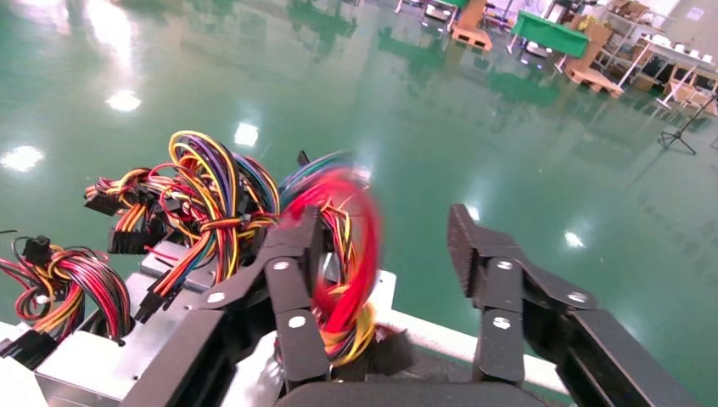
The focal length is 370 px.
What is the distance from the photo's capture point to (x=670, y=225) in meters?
2.18

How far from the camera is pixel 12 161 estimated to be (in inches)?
57.01

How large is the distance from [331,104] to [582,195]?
164.4cm

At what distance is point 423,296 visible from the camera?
4.647 feet

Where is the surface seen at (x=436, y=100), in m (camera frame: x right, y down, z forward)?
(0.573, -0.757, 2.734)

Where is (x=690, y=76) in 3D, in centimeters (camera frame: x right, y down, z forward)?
(395.9, -152.1, 437.3)

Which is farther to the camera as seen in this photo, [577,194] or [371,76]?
[371,76]

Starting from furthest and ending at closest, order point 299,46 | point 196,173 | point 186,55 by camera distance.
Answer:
1. point 299,46
2. point 186,55
3. point 196,173

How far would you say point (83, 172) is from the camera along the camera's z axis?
1494 mm

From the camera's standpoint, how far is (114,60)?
2148mm

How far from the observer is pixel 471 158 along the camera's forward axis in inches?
88.70

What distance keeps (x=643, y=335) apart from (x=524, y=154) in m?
1.28

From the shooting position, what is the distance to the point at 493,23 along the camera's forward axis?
4979mm

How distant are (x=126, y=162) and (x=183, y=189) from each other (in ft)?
5.17

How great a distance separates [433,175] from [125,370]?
1.88 meters

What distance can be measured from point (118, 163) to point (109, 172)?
6.5 cm

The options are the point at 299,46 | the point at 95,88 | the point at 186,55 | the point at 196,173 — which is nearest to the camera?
the point at 196,173

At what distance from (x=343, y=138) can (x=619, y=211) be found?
1697 millimetres

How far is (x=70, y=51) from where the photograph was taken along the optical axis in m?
2.10

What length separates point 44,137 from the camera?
1.58 m

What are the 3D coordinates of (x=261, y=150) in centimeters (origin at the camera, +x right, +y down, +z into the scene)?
(-48.9, -26.4, 186.7)

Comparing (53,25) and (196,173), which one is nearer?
(196,173)
